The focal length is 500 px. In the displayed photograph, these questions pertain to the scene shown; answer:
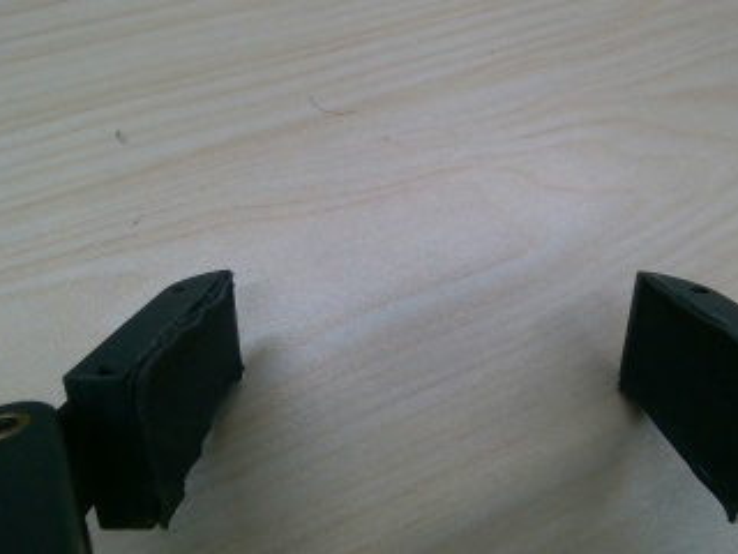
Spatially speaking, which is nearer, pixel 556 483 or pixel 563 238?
pixel 556 483

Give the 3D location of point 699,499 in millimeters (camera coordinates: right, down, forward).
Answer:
(59, 40, 87)

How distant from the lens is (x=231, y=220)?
12.0 centimetres

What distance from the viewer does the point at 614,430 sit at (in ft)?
0.305

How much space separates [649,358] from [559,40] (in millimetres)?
108

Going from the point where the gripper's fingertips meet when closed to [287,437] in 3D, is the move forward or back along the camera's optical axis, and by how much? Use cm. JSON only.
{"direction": "back", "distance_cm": 1.8}

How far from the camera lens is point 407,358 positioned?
10.2cm

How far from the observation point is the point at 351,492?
0.296 feet

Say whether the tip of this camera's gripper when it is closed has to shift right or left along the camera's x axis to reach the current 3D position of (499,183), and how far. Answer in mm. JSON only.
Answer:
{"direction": "right", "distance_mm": 18}

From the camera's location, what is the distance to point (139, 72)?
14.7 centimetres

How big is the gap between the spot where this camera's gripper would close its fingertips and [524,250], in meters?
0.025

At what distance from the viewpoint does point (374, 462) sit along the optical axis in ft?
0.303

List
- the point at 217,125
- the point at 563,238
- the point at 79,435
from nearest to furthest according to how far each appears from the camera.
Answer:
the point at 79,435
the point at 563,238
the point at 217,125

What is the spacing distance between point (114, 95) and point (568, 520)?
0.152 metres

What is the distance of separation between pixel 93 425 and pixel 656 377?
0.083 meters

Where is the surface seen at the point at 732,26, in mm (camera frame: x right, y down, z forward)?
(112, -77, 149)

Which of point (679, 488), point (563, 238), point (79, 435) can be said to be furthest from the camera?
point (563, 238)

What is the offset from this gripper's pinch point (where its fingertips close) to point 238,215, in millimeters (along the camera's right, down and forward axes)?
(-45, -22, 8)

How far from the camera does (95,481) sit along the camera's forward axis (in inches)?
2.57

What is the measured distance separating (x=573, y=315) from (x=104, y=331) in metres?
0.099

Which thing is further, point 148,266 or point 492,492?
point 148,266

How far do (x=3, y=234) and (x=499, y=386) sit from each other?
0.118m

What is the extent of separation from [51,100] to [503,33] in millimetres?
132

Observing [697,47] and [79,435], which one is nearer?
[79,435]

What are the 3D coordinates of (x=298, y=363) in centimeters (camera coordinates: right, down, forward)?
(-1.4, 1.8, 10.2)

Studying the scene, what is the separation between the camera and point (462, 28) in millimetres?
152

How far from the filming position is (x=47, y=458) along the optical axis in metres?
0.056
